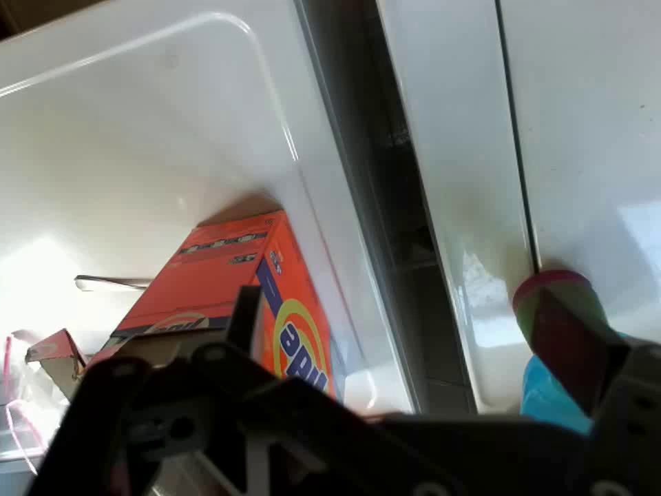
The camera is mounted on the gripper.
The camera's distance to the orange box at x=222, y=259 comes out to 418 mm.
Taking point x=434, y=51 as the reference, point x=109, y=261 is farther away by 131 mm.
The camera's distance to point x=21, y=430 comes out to 703 mm.
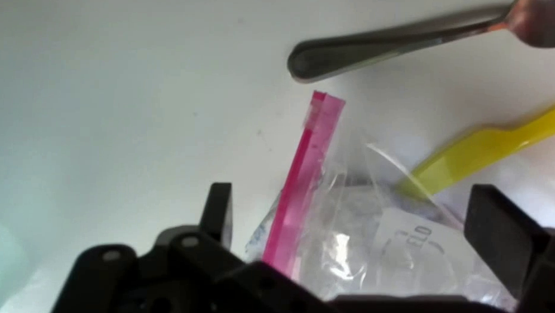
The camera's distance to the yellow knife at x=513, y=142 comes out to 250 mm.
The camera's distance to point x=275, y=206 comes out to 250 mm.
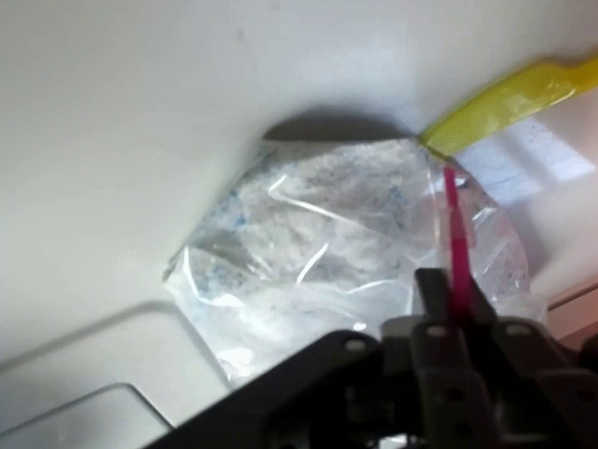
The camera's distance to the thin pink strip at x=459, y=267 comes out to 149 mm.
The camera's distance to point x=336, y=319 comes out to 213 mm.
